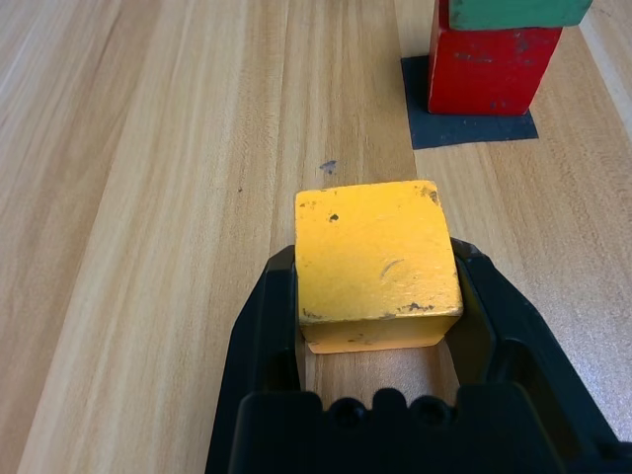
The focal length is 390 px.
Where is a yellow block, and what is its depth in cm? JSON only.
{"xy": [375, 252], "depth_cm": 9.8}
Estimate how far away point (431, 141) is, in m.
0.16
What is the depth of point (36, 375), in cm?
13.8
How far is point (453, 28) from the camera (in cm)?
13.0
